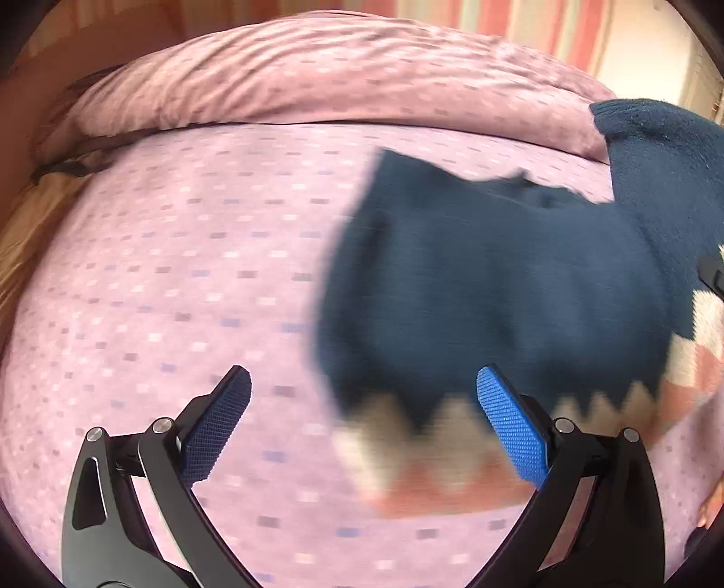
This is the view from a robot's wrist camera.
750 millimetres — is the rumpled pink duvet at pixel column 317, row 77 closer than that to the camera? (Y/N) Y.
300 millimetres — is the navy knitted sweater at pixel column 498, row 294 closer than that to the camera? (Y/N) Y.
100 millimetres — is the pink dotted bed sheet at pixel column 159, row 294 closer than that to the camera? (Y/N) N.
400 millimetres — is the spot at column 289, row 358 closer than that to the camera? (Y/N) Y.
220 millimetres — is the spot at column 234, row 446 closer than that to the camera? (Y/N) Y.
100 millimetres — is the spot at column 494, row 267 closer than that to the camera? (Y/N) N.
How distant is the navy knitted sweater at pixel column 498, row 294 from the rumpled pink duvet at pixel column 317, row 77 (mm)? About 405 millimetres.
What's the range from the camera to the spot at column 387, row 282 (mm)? About 187 millimetres.
